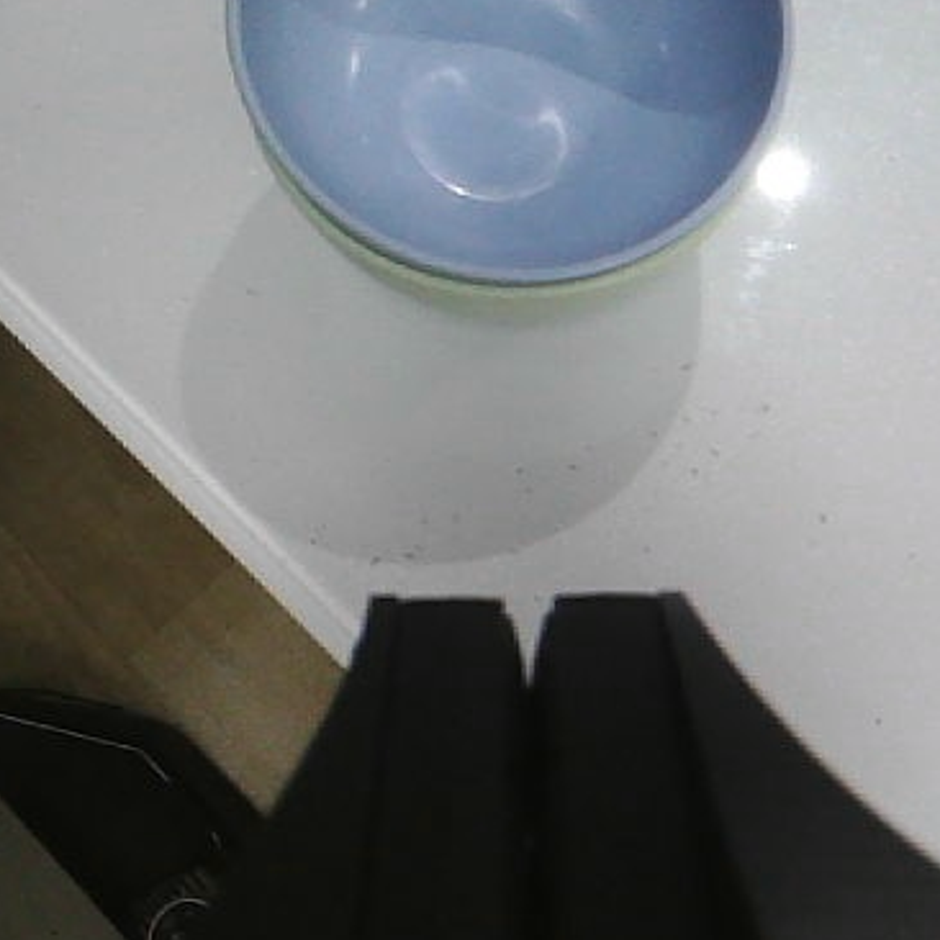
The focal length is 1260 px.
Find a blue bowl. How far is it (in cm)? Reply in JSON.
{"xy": [509, 19], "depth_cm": 36.9}
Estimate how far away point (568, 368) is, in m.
0.35
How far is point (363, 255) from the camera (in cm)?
31.2
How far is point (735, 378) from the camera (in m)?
0.35
